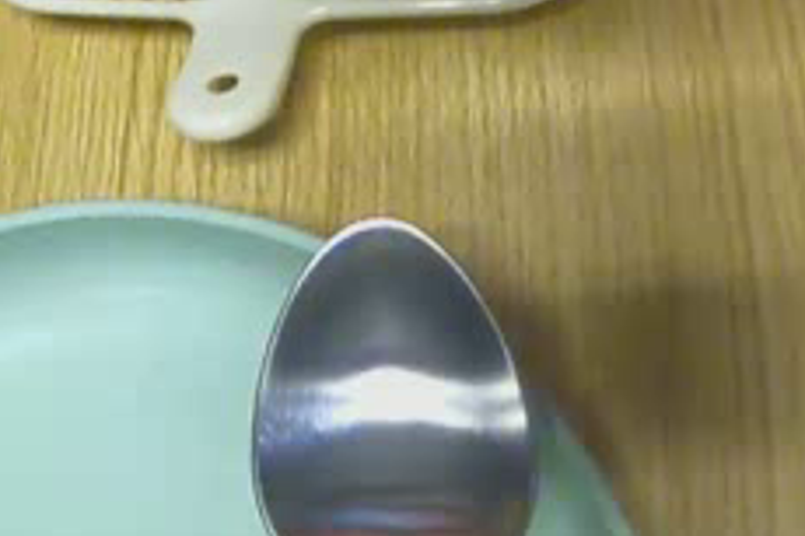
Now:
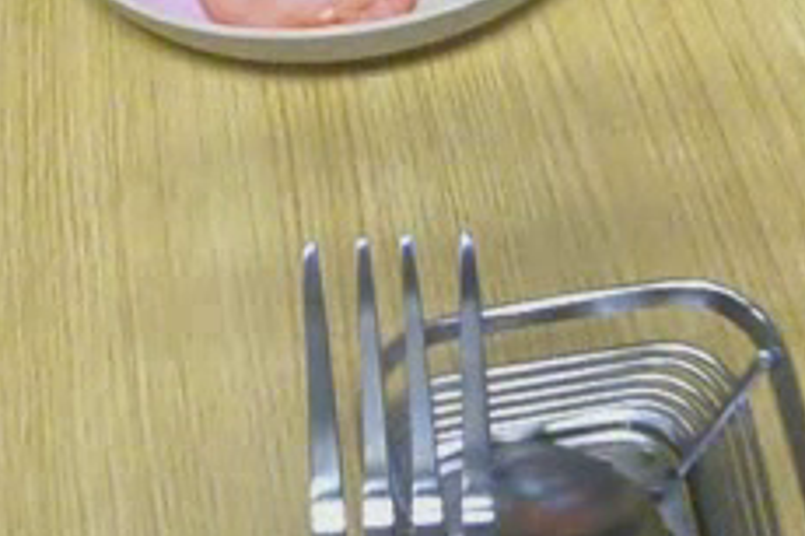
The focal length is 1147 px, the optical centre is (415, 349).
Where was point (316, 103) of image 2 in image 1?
out of view
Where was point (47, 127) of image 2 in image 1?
out of view
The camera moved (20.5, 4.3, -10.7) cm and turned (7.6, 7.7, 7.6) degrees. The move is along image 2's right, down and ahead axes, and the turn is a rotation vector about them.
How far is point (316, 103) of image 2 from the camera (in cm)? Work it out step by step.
Same point in image 1: out of view, so can't triangulate
Estimated depth ~ 33.7 cm
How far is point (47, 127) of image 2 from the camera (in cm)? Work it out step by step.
Same point in image 1: out of view, so can't triangulate
Estimated depth ~ 34.3 cm
